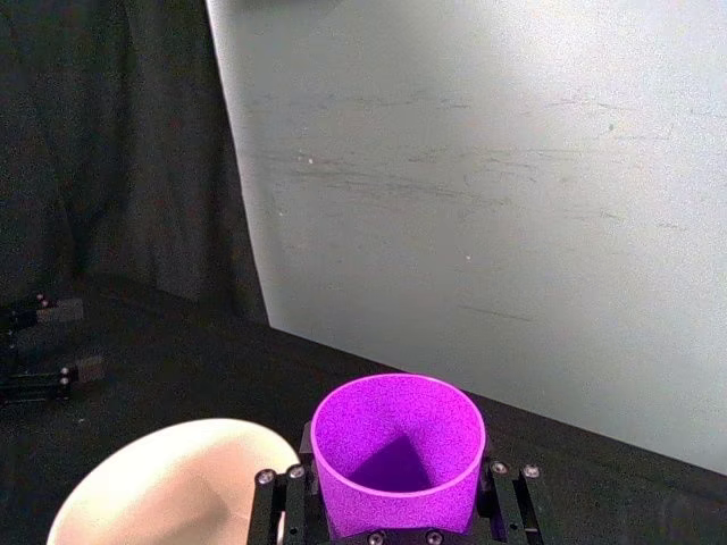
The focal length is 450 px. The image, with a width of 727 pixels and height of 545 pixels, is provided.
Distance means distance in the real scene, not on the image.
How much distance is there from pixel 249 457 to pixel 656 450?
0.650 meters

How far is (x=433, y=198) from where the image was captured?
728 millimetres

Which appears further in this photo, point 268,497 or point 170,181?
point 170,181

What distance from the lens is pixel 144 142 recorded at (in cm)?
81.8

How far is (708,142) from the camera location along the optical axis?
518 mm

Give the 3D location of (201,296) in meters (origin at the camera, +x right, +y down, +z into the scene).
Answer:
(-0.335, 0.049, 0.930)

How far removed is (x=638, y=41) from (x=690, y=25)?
48 millimetres

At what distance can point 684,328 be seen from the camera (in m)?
0.593

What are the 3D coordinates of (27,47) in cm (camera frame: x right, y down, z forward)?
(-50.6, -34.2, 67.1)

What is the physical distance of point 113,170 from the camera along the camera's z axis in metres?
0.800

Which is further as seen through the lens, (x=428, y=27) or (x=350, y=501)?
(x=428, y=27)

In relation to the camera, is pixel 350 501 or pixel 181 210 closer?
pixel 350 501

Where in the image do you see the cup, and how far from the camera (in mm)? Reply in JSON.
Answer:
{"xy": [398, 449], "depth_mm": 163}

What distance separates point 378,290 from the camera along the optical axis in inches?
33.28

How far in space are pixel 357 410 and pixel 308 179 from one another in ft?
2.437

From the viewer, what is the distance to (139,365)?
52.6cm

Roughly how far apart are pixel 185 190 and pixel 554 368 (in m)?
0.739

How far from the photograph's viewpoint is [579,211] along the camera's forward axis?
616 mm
